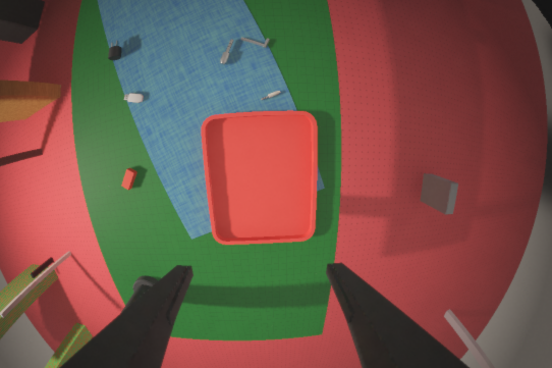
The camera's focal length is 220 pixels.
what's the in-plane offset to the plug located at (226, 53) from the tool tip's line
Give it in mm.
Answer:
Left 54 mm, then up 215 mm.
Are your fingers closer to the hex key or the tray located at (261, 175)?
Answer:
The tray.
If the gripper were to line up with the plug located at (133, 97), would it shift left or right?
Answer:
Left.
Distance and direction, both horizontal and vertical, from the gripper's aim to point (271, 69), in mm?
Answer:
Right 23 mm, then up 186 mm.
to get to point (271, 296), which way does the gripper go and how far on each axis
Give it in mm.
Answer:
Right 31 mm, then down 291 mm, then forward 305 mm.
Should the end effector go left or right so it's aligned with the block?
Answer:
Left.
